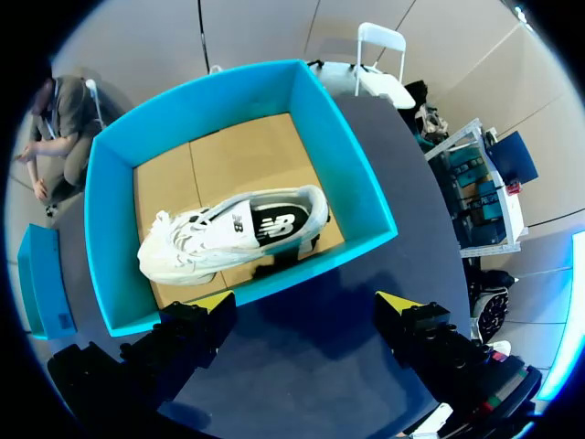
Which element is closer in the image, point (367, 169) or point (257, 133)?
point (367, 169)

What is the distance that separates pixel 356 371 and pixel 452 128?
7.831ft

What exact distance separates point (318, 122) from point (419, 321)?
27.8 centimetres

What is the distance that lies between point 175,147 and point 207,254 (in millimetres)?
259

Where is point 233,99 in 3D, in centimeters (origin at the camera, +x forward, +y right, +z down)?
(25.7, -12.0, -21.1)

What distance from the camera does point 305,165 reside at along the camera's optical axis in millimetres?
338

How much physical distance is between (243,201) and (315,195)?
0.080 metres

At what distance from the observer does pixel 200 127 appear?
0.925 ft

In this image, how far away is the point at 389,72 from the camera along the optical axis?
4.941 ft

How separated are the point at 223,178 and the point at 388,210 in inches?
10.35

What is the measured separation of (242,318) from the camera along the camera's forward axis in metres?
0.275

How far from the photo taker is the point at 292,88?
0.927ft

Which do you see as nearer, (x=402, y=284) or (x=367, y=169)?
(x=367, y=169)

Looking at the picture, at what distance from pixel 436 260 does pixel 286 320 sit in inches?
13.85

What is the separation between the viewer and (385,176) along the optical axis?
14.84 inches

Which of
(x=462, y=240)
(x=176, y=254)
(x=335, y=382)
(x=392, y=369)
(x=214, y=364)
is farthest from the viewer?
(x=462, y=240)

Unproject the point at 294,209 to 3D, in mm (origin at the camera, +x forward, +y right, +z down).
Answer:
(270, -15, -21)

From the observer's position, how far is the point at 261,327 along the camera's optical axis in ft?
0.912

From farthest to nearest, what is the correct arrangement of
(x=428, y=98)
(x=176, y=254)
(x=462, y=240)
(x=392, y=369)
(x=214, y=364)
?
1. (x=428, y=98)
2. (x=462, y=240)
3. (x=392, y=369)
4. (x=214, y=364)
5. (x=176, y=254)

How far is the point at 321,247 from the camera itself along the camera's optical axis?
0.318 meters

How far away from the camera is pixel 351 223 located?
0.281 m

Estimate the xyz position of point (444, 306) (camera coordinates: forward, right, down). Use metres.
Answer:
(0.352, 0.344, 0.202)

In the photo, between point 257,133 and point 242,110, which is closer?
point 242,110
